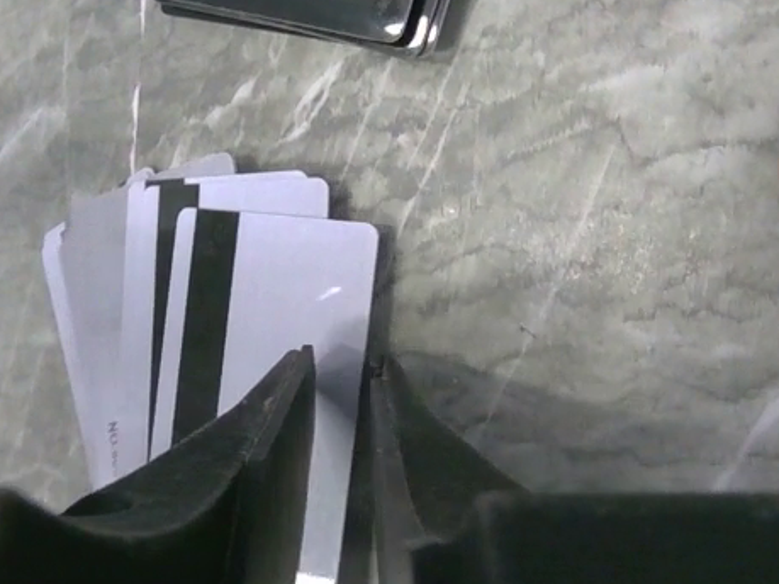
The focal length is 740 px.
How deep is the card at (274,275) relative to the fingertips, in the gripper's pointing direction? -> About 0.9 inches along the axis.
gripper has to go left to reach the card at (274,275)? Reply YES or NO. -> YES
